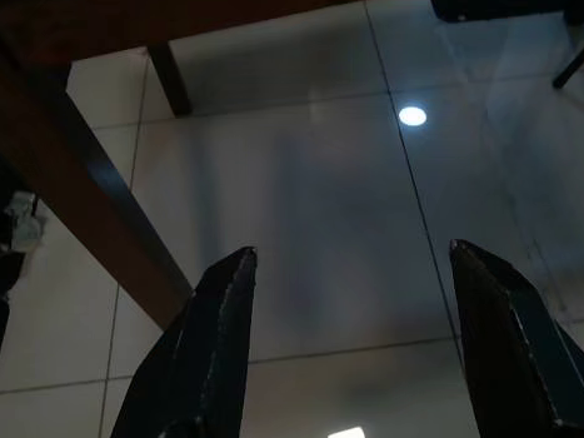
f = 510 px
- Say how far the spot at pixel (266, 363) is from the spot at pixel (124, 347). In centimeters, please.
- 24.3 cm.
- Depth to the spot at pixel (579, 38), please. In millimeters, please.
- 1180 mm.
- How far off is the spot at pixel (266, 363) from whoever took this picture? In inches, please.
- 32.9 in.
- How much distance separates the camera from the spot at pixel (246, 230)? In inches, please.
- 37.8 in.
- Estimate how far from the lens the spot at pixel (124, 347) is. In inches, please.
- 34.3 in.
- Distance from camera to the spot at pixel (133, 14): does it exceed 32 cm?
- No.
